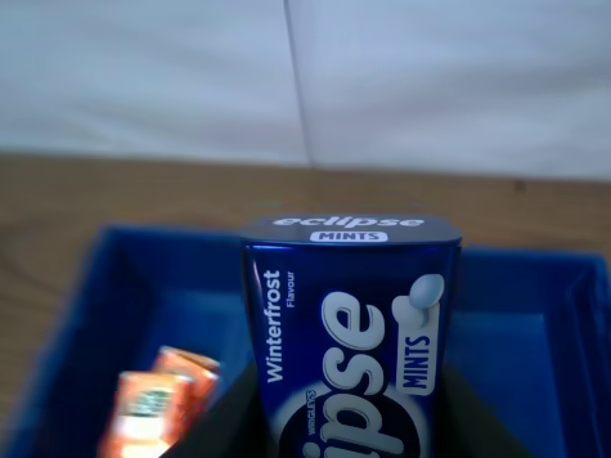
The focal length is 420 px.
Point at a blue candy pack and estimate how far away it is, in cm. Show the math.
Position in the image: (351, 274)
Edge pixels: (252, 338), (443, 338)
Size in pixels = 443 − 252 = 191 px
True size ≈ 3.0 cm
Depth = focal length × true size ÷ size in pixels = 420 × 3.0 ÷ 191 = 6.6 cm
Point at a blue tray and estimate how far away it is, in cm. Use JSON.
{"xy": [539, 348], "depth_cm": 29.5}
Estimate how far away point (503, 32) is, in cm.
27.7
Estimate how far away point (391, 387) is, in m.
0.07
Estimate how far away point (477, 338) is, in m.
0.30
